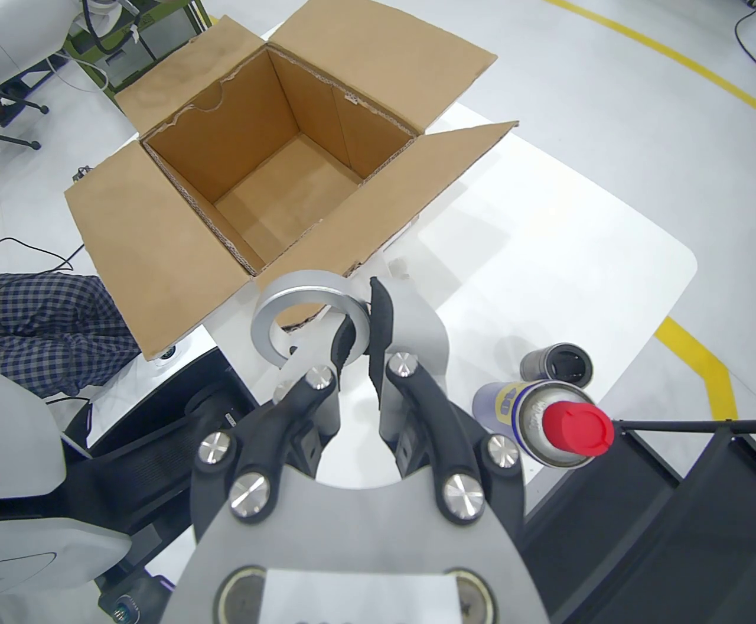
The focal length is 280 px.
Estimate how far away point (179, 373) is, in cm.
69.8
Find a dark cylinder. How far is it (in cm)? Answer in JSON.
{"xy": [558, 363], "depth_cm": 30.7}
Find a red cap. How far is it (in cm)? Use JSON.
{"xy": [548, 423], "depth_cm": 18.8}
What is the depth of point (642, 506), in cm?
75.5
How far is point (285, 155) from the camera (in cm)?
51.8
